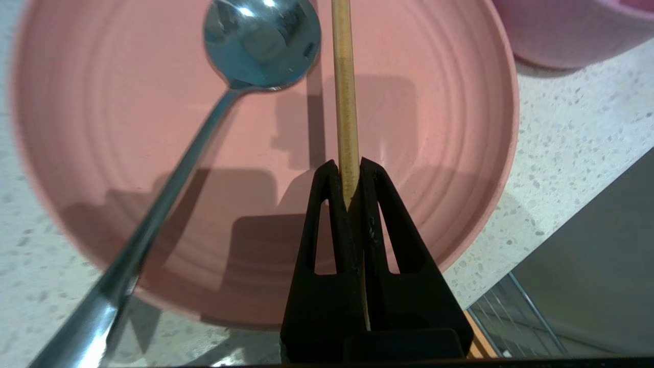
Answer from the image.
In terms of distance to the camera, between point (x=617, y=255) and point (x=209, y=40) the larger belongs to point (x=617, y=255).
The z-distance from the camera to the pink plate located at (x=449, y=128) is 7 inches.
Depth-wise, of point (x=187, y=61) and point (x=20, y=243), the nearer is point (x=20, y=243).
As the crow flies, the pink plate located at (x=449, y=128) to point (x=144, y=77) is 6 inches.
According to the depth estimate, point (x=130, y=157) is 6 inches from the camera.
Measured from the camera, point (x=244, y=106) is 7 inches away.
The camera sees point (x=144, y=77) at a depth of 6 inches.
